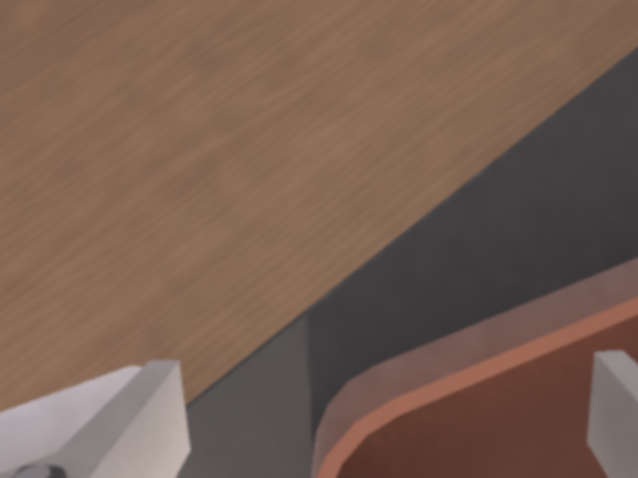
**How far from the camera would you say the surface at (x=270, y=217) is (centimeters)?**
About 110 centimeters.

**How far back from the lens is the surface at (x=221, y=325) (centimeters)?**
About 109 centimeters.

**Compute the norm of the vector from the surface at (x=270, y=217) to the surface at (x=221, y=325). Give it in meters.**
About 0.22 meters.

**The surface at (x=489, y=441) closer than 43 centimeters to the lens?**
Yes.

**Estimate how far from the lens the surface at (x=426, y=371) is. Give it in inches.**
About 8 inches.

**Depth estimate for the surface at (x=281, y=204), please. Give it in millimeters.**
About 1107 millimeters.

